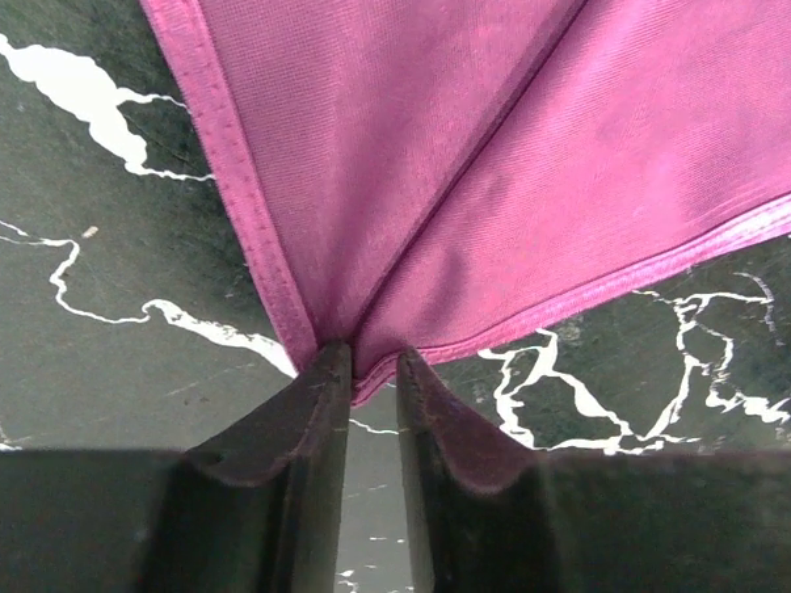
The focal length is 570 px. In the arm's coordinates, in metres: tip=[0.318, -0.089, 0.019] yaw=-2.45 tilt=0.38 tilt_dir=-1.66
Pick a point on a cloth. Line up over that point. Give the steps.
Cloth: pixel (503, 137)
Going straight down, the gripper lands at: (370, 350)
Offset right in the image ~ 0.031 m
Offset up in the image ~ 0.055 m
Image right, in the arm's axes = (cos(yaw), sin(yaw)) = (cos(-2.45), sin(-2.45)) = (-0.770, -0.638)
Image up, in the arm's axes = (-sin(yaw), cos(yaw)) = (0.638, -0.770)
Move = offset right * image right + offset up * image up = 0.031 * (-0.770, -0.638) + 0.055 * (0.638, -0.770) = (0.011, -0.062) m
Target = tip + move = (0.318, -0.089) + (0.011, -0.062) = (0.329, -0.151) m
Distance to move = sqrt(0.011**2 + (-0.062)**2) = 0.063 m
Lined up before moving (within 0.02 m)? 0.063 >= 0.02, so no
